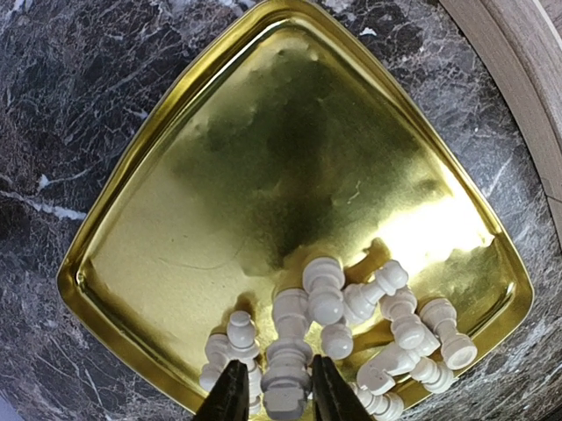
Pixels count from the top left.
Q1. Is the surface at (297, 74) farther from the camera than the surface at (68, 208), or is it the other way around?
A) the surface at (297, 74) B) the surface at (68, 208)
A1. B

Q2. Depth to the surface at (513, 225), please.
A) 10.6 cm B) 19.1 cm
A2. A

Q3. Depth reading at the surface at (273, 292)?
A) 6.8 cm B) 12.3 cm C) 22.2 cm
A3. B

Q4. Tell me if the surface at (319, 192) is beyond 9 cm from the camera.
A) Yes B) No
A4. A

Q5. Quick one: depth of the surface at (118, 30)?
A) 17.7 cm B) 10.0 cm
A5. B

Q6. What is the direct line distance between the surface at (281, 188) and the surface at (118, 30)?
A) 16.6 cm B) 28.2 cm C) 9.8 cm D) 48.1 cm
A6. C

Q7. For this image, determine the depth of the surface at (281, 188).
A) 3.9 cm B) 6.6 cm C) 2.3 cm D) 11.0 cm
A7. D

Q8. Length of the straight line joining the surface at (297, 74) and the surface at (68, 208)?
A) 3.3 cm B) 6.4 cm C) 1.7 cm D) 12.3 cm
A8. D

